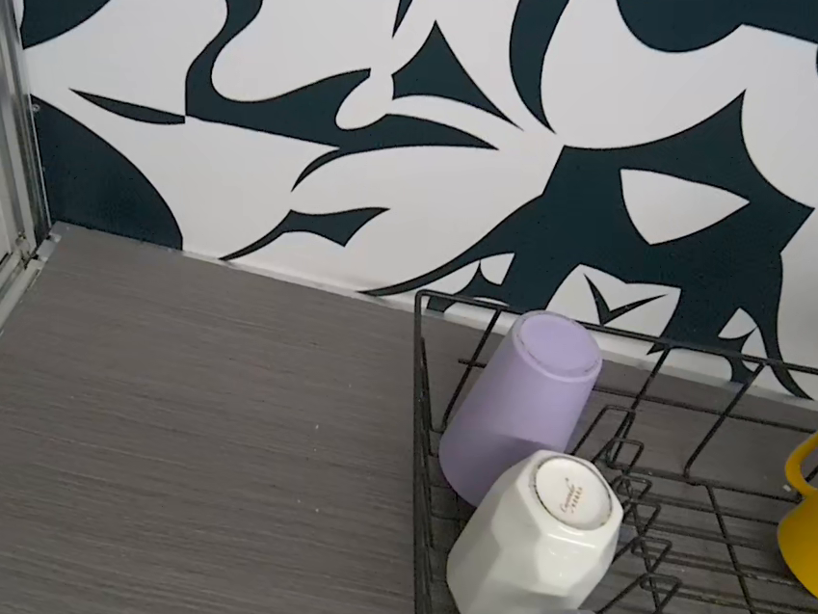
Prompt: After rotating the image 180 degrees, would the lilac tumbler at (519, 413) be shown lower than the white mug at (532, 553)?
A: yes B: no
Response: A: yes

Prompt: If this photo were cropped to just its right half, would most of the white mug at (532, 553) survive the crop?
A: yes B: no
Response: A: yes

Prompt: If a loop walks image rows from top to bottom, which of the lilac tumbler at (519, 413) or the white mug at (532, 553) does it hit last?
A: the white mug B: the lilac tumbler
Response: A: the white mug

